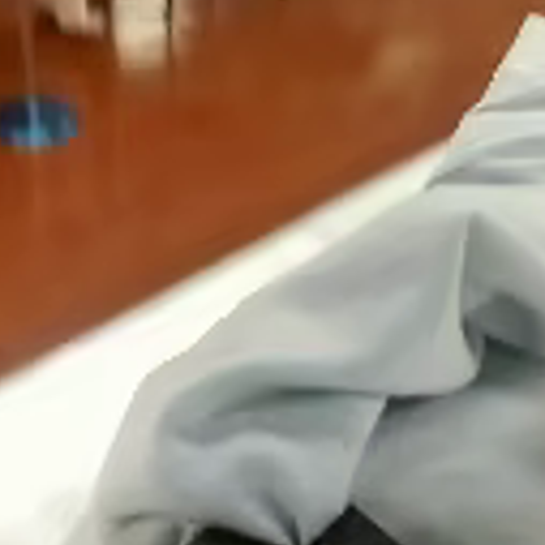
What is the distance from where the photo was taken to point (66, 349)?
0.997 m

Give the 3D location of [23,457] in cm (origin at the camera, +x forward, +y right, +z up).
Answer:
(88.9, -21.5, -15.9)

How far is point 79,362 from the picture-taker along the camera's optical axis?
0.986 m

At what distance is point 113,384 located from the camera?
96.8cm

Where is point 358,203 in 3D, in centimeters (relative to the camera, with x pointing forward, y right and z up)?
(124.0, 10.3, 8.2)

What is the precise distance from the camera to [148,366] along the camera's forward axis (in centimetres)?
99.1

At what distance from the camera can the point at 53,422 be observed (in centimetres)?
92.3

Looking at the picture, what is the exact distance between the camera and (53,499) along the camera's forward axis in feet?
2.808

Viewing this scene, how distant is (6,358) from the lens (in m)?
1.009

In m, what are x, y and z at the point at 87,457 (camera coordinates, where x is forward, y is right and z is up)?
(0.896, -0.161, -0.161)

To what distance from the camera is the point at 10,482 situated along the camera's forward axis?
865 millimetres

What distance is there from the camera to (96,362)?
988mm
